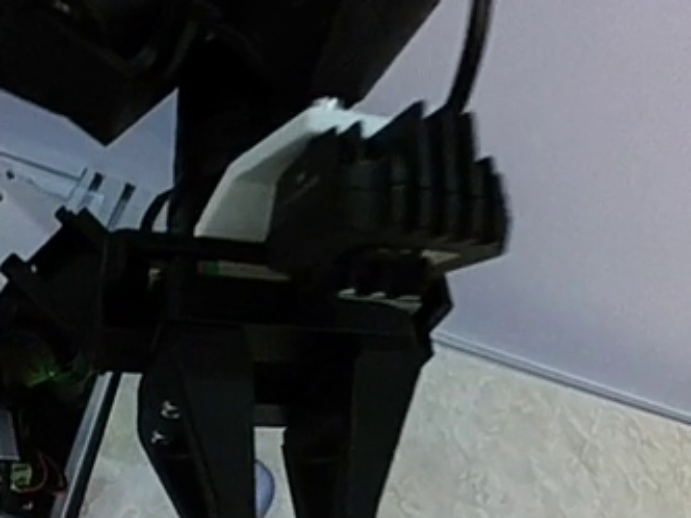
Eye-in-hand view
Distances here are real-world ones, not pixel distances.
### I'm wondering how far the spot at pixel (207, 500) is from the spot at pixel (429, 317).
About 0.086 meters.

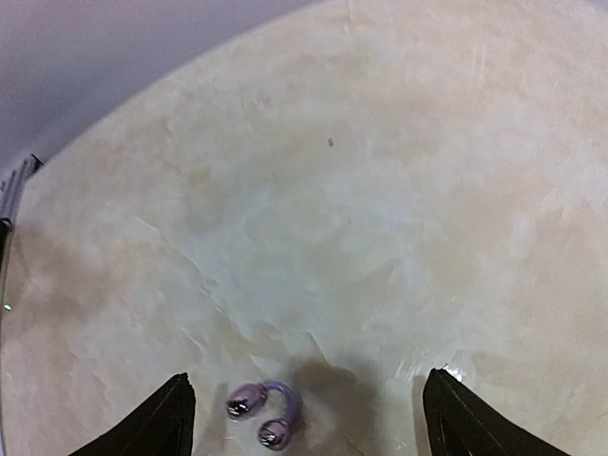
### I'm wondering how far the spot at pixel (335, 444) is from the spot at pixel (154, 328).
About 0.107 meters.

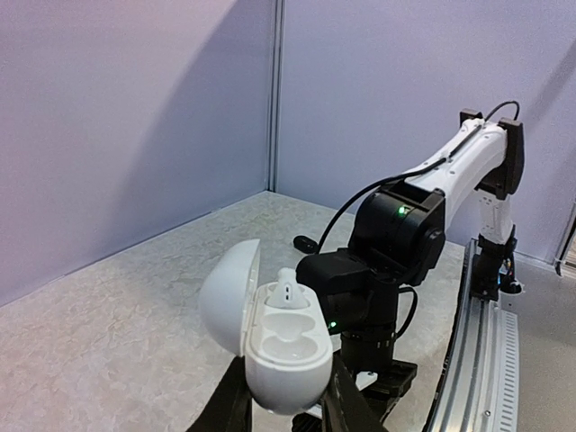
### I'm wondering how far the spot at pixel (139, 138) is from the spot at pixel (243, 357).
About 0.697 meters.

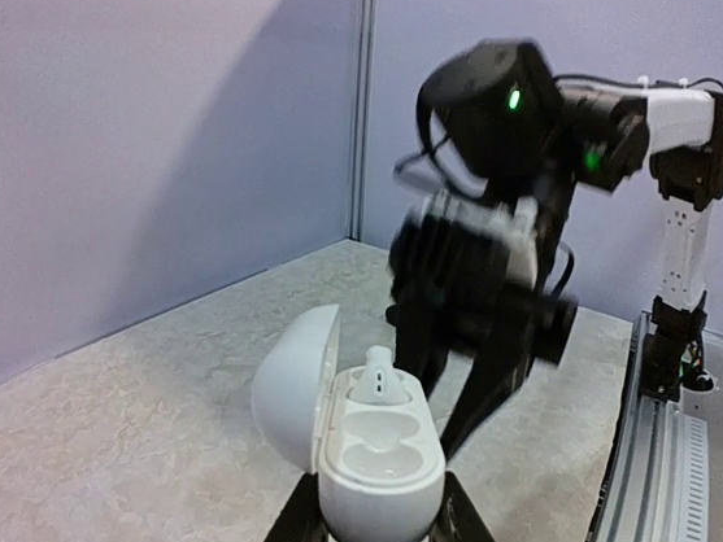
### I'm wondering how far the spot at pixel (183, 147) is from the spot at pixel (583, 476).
About 0.755 meters.

